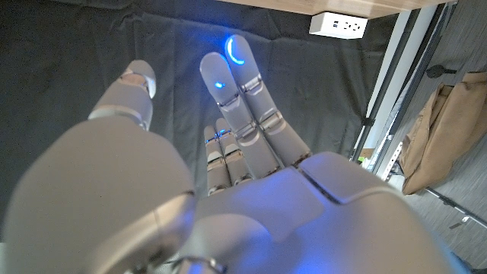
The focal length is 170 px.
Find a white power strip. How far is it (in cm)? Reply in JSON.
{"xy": [332, 25], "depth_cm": 48.3}
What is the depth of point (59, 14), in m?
0.433
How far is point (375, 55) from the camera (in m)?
0.549
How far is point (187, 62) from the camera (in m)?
0.512
